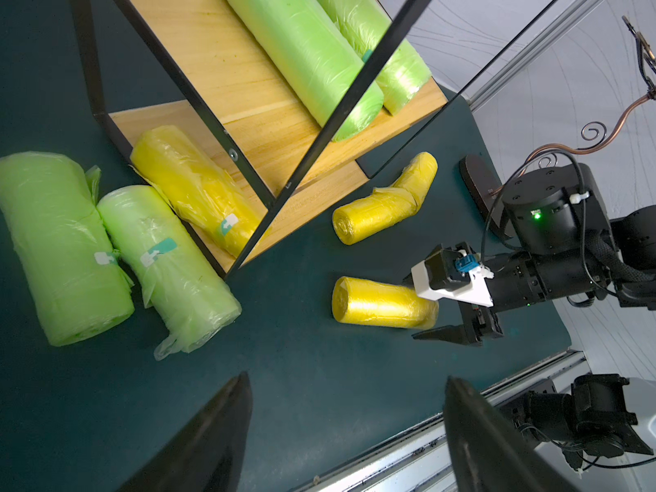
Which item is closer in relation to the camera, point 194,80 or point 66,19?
point 194,80

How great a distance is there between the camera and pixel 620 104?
1.846 ft

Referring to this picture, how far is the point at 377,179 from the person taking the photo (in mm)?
481

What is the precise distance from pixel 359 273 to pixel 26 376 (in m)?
0.32

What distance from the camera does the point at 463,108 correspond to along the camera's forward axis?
0.78 m

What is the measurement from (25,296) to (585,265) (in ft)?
1.53

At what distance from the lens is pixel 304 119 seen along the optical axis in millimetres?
193

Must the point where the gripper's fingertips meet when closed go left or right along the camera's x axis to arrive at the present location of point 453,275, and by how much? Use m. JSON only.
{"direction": "right", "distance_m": 0.122}

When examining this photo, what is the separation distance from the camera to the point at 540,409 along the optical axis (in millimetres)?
419

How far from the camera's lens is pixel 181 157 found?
0.843 feet

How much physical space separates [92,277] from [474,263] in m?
0.33

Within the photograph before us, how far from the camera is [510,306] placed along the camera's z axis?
0.944ft

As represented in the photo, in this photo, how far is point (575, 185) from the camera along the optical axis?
22.3 centimetres

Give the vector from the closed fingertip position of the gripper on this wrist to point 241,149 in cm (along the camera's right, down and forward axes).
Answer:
(-5.7, -10.0, 6.5)

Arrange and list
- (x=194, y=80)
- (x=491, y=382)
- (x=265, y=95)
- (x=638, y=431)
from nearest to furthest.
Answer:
(x=194, y=80), (x=265, y=95), (x=638, y=431), (x=491, y=382)

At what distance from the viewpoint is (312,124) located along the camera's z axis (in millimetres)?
195

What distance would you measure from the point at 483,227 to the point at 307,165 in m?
0.59

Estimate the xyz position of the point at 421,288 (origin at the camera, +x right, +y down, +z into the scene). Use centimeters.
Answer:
(10.2, 4.2, 29.3)

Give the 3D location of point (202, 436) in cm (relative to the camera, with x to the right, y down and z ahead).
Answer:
(-2.9, 4.3, 7.0)

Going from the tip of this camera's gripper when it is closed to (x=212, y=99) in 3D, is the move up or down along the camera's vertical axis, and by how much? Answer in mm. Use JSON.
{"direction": "up", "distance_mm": 128}

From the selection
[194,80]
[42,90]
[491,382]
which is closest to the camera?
[194,80]

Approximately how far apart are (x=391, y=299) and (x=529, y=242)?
0.16 meters

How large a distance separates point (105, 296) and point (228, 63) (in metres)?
0.18

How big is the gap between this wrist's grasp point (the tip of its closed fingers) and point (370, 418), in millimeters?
271

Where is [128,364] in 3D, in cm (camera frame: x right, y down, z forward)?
(-16.4, 9.2, 24.5)

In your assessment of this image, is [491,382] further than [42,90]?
Yes

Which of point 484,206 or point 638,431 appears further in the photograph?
point 484,206
